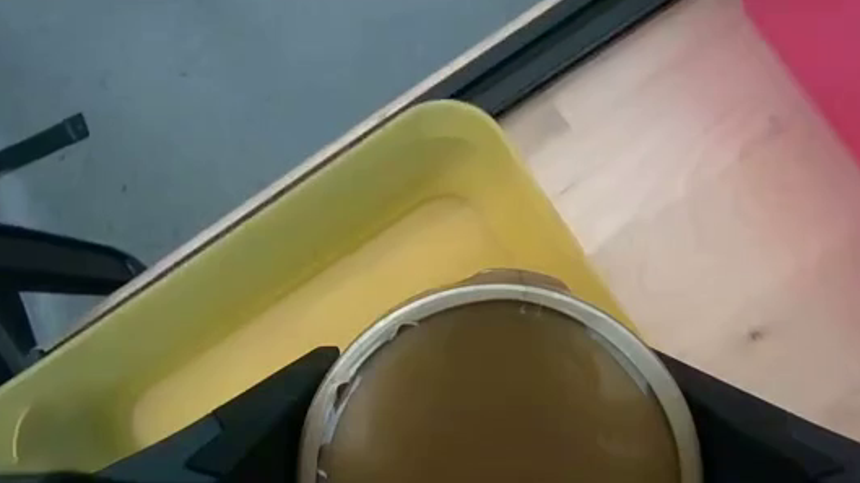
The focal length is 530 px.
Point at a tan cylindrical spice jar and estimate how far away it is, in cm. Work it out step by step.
Location: (501, 428)
Opposite edges: (306, 422), (693, 422)
Span in the image = 693 - 306 = 387 px
Real span: about 5.7 cm
Depth = focal length * real span / span in the image = 530 * 5.7 / 387 = 7.8 cm
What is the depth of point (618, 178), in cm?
20.1
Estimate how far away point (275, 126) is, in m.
1.079
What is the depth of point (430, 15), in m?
1.070
